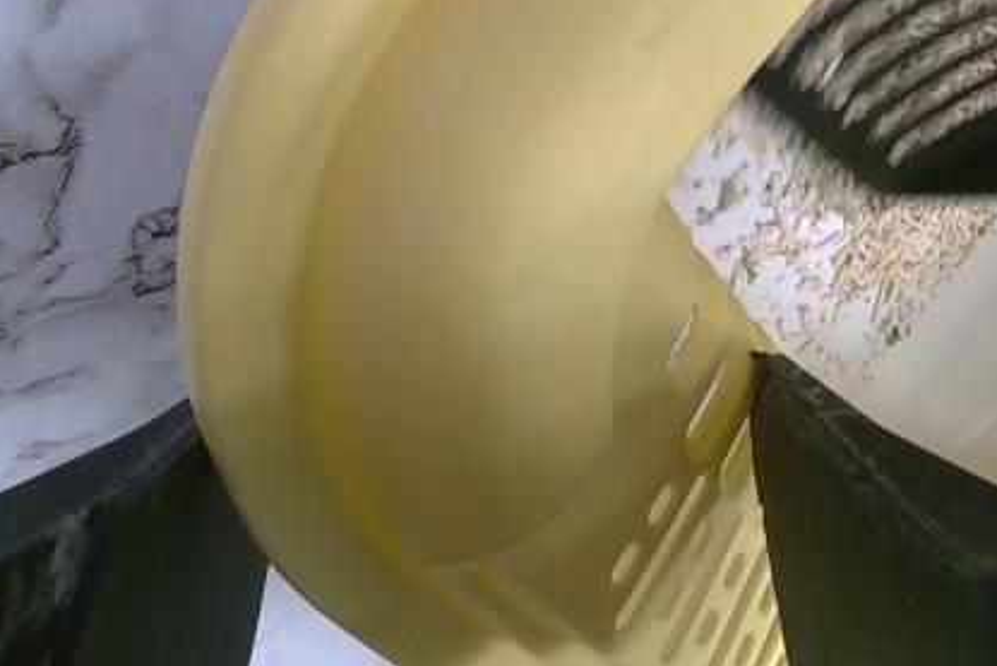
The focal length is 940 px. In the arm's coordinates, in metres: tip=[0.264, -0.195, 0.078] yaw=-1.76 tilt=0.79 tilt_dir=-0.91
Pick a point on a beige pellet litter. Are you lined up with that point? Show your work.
Beige pellet litter: pixel (834, 268)
Where the gripper would land if lowered vertically: (521, 375)
Gap right in the picture ≈ 0.143 m
Gap up in the picture ≈ -0.025 m (as if seen from straight overhead; perspective puts the point's pixel above the landing spot)
Picture right, in the arm's axes = (cos(yaw), sin(yaw)) = (cos(-1.76), sin(-1.76)) = (-0.188, -0.982)
Picture up, in the arm's axes = (-sin(yaw), cos(yaw)) = (0.982, -0.188)
Move = gap right * picture right + gap up * picture up = 0.143 * (-0.188, -0.982) + (-0.025) * (0.982, -0.188) = (-0.051, -0.136) m
Target = tip + move = (0.264, -0.195) + (-0.051, -0.136) = (0.213, -0.331) m
Distance to move = sqrt((-0.051)^2 + (-0.136)^2) = 0.145 m
Lined up (within 0.02 m)? 0.145 >= 0.02, so no
